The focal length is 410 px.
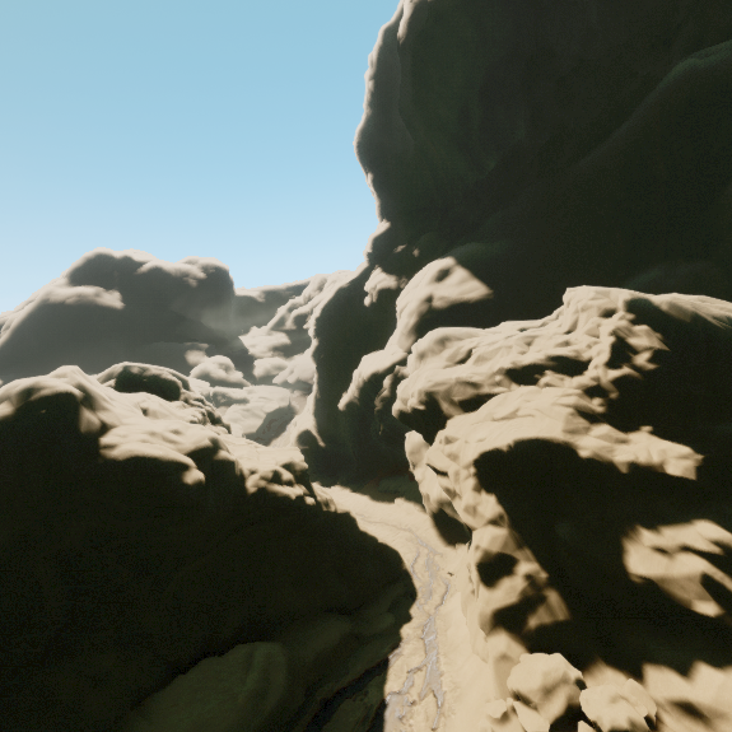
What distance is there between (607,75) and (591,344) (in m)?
28.1

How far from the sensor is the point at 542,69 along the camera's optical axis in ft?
107

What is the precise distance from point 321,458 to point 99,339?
54.8 m

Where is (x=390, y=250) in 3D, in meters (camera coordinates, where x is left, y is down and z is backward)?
(-2.50, -12.09, -43.02)

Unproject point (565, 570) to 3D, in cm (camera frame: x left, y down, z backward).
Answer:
(-568, 585, -1159)

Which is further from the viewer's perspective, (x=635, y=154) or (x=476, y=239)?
(x=476, y=239)

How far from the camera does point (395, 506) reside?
29976 millimetres

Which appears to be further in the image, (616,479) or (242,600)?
(242,600)

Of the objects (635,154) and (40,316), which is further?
(40,316)

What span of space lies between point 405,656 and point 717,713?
8.46 metres

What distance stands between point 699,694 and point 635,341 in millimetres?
9851

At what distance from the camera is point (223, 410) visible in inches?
2326

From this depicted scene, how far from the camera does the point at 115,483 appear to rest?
9.97 meters

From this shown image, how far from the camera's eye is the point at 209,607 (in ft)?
46.7

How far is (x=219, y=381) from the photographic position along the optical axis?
68.6 m

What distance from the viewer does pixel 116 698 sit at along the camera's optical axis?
398 inches

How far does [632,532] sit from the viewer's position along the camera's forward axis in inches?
448

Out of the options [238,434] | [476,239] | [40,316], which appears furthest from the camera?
[40,316]

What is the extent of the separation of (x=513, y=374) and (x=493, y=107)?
29253 mm

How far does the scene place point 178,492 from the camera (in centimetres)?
1051

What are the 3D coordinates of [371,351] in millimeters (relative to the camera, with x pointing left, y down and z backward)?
(-473, -1336, -40338)

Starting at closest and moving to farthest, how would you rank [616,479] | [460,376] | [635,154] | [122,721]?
1. [122,721]
2. [616,479]
3. [460,376]
4. [635,154]

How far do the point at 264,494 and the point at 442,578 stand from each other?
10847 mm
